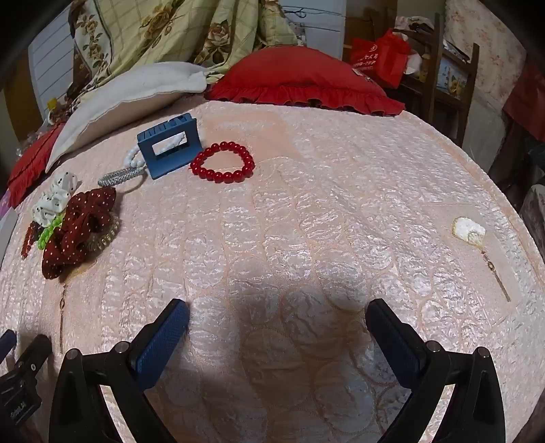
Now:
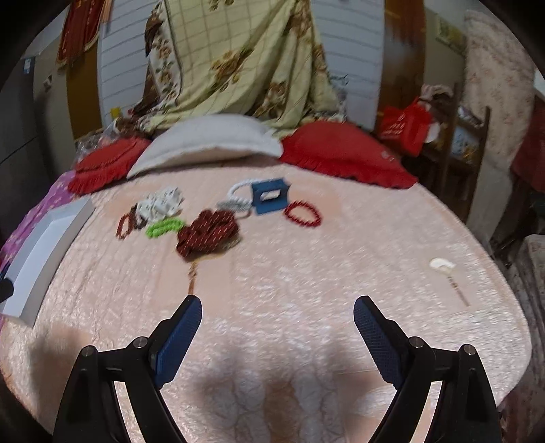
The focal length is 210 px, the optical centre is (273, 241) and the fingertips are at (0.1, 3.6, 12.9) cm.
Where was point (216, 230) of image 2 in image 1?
[73, 227]
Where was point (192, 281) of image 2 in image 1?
[61, 316]
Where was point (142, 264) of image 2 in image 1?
[31, 293]
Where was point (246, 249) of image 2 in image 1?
[121, 246]
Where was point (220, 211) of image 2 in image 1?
[92, 191]
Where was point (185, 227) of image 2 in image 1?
[56, 229]
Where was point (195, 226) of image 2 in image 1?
[60, 226]
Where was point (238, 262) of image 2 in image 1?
[108, 274]
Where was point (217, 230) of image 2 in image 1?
[74, 226]
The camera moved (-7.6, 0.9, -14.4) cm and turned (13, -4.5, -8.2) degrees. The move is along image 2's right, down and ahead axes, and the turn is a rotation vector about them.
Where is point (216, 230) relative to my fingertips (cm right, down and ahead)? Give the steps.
In image 1: (73, 227)
Lens distortion: too large to triangulate
Estimated depth ≈ 26.3 cm
Right of the camera ≈ -7.4 cm
Down from the camera ≈ -1.5 cm
Offset = (right, down, depth) − fingertips = (-7.4, -1.5, 26.3) − (0.1, 3.6, 12.9) = (-7.5, -5.1, 13.4) cm
Would closing now pinch that exact spot? no
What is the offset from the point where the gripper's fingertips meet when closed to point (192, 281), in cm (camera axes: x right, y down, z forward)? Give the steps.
In image 1: (61, 316)
Lens distortion: too large to triangulate
Estimated depth ≈ 24.1 cm
Right of the camera ≈ -10.0 cm
Down from the camera ≈ 4.9 cm
Offset = (right, down, depth) − fingertips = (-10.0, 4.9, 24.1) − (0.1, 3.6, 12.9) = (-10.1, 1.3, 11.2) cm
Would closing now pinch that exact spot? no
